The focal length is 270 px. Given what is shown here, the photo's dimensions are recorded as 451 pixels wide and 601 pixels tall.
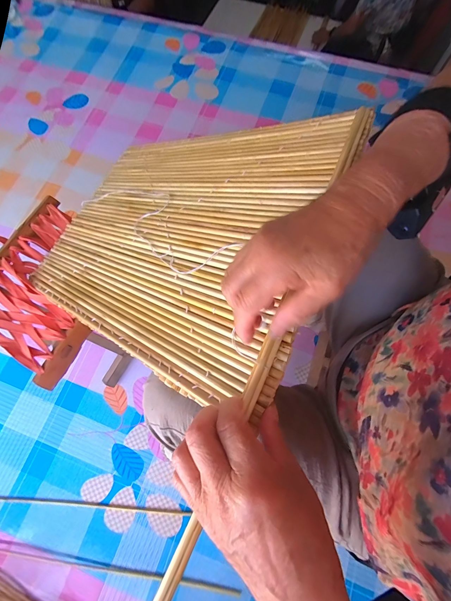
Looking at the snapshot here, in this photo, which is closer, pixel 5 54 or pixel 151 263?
pixel 151 263

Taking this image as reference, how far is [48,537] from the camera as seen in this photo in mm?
561

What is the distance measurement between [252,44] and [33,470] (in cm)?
138.5

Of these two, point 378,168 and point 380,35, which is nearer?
point 378,168

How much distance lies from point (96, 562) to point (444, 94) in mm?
880

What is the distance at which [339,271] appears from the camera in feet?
0.558

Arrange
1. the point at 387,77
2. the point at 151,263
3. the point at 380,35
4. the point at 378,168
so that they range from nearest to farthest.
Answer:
the point at 378,168
the point at 151,263
the point at 387,77
the point at 380,35

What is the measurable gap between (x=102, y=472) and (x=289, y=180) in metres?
0.693

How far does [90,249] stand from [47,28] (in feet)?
3.625

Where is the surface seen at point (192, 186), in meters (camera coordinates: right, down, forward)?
(-0.048, -0.166, 0.387)

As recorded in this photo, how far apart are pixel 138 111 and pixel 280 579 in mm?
1125

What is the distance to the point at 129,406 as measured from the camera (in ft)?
2.104

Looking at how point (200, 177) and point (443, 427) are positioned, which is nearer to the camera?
point (443, 427)

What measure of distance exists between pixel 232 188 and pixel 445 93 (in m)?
0.216

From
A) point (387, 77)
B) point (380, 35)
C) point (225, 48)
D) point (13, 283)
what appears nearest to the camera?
point (13, 283)

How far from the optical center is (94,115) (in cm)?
85.3

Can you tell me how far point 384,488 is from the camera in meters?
0.244

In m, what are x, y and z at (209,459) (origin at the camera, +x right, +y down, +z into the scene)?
(-0.010, 0.101, 0.168)

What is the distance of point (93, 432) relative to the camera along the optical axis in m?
0.621

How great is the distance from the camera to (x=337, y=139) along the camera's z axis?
297 mm

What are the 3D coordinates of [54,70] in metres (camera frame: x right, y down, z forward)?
(-0.578, -0.780, 0.901)

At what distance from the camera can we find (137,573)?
0.539 m

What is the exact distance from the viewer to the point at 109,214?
456mm
